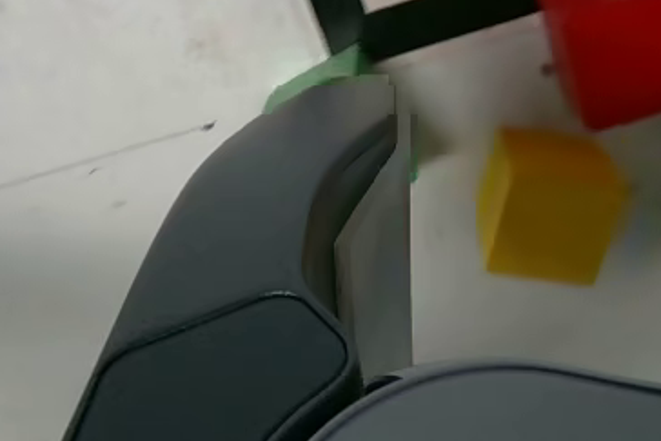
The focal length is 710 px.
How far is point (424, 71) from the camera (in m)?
0.25
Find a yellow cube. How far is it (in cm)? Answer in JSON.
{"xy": [551, 205], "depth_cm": 23.3}
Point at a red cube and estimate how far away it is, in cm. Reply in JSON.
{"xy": [625, 39], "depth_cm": 20.5}
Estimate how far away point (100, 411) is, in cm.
6.8
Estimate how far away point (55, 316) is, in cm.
31.6
